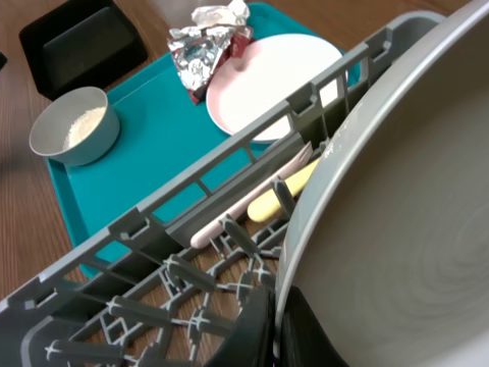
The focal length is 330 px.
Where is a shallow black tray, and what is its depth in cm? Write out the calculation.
Pixel: (80, 42)
Opposite edges: (33, 75), (127, 19)
Size in the image = sqrt((127 - 33)**2 + (75 - 19)**2) = 109 px
Physical size ~ 19.7 cm
Distance = focal length * physical size / size in the image = 330 * 19.7 / 109 = 59.6 cm
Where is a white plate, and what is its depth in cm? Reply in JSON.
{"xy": [286, 57], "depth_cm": 46.5}
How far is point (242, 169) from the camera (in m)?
0.32
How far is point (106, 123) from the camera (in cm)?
44.8
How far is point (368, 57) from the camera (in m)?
0.31
